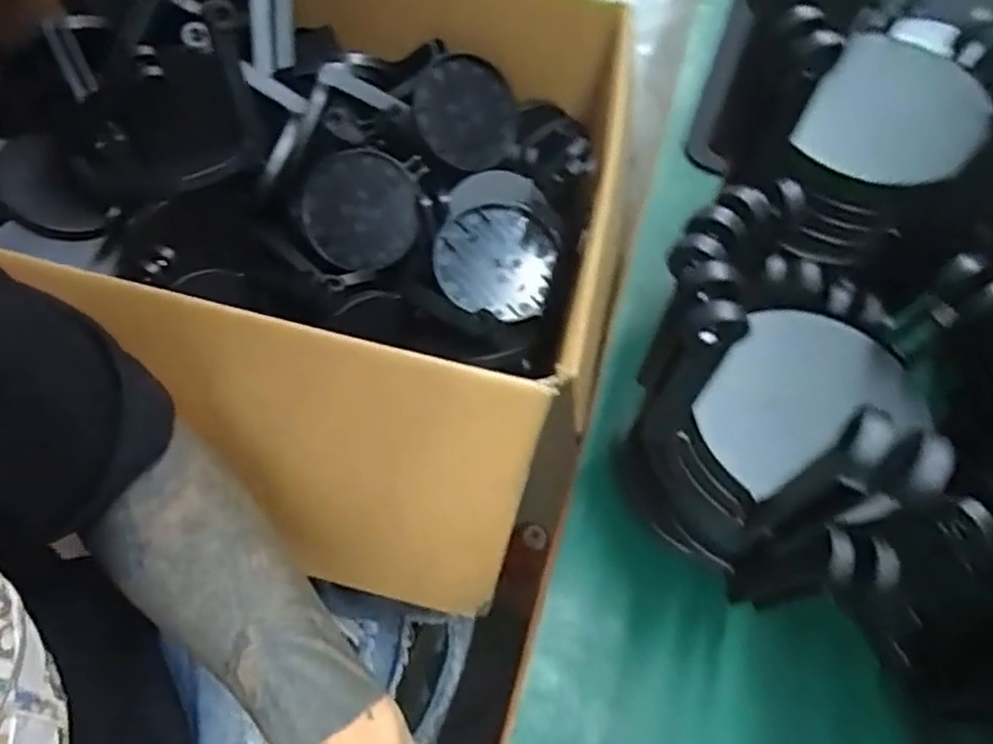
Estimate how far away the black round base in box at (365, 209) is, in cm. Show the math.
Opposite edges: (294, 212), (420, 212)
Physical size ≈ 10.8 cm
Size in pixels = 420 − 294 = 126 px
Focal length ≈ 700 px
Depth = focal length × physical size ÷ size in pixels = 700 × 10.8 ÷ 126 = 60.0 cm
